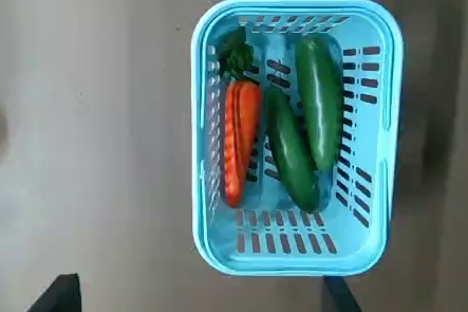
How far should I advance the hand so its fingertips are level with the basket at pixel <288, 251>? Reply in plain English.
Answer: Around 0.284 m to go.
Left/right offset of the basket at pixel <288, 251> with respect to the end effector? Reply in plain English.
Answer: I'd say 0.076 m to the right.
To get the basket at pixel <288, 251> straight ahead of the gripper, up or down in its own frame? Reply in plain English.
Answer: Move down.
